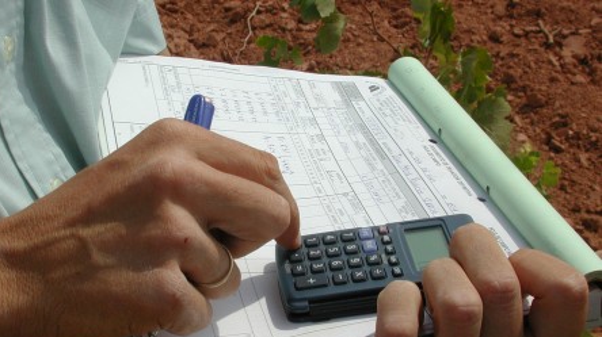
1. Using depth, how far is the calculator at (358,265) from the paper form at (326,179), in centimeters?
8.7
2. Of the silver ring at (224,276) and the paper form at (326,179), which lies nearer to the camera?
silver ring
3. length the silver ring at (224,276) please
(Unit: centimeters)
1.9
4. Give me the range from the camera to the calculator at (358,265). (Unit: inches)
24.5
